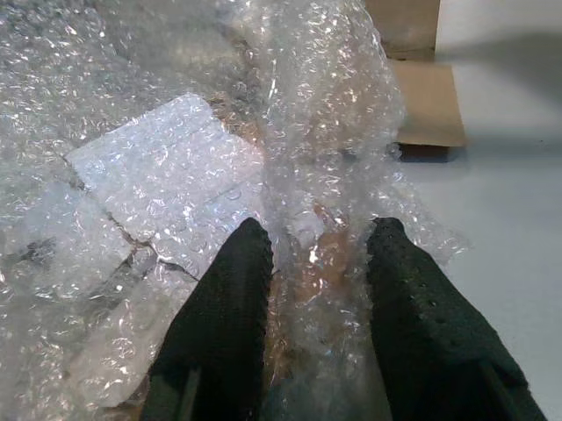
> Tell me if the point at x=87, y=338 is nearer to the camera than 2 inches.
No.
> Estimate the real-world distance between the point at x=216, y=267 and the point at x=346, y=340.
1.4 inches.
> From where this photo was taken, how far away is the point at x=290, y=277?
3.8 inches.
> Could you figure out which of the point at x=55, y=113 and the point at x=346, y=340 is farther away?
The point at x=55, y=113.
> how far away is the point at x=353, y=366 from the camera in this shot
3.3 inches.
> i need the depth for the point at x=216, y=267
3.1 inches.
